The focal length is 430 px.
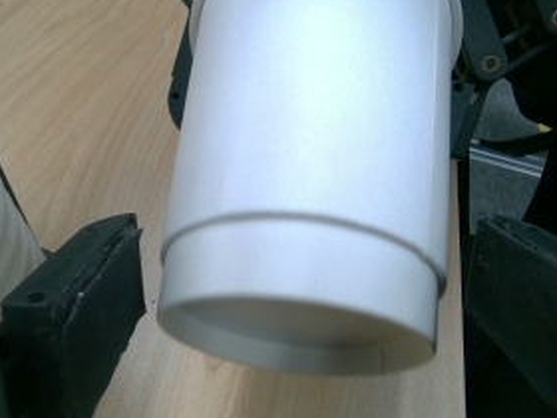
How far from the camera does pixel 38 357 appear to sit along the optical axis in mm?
64

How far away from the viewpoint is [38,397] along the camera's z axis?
2.61 inches

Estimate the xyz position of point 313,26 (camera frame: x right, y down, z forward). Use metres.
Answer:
(0.007, -0.038, 0.091)

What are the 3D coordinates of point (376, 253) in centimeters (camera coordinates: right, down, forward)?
(1.8, 0.8, 8.1)

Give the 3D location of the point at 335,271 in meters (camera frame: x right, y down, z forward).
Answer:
(0.010, 0.011, 0.078)

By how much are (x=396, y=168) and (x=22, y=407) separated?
0.078m

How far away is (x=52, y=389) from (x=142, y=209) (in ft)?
0.690

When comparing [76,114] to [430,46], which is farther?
[76,114]

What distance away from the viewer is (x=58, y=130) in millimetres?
296

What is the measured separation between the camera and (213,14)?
0.103 metres

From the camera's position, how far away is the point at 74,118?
30.5cm

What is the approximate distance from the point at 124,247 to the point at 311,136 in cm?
4.3

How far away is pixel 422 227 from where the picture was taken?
8.7cm

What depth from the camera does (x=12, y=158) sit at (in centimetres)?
27.6

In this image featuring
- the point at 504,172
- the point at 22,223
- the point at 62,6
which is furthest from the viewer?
the point at 504,172

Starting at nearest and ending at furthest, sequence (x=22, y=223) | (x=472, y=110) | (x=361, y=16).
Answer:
(x=361, y=16)
(x=472, y=110)
(x=22, y=223)

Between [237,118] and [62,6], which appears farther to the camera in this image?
[62,6]

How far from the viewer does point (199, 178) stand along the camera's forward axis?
0.293 feet

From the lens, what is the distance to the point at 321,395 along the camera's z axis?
8.51 inches

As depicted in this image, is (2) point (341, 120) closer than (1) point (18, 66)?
Yes

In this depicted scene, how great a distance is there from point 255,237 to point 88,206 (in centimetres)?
21.6

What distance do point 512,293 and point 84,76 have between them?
343 mm

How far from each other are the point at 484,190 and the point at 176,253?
1294 mm
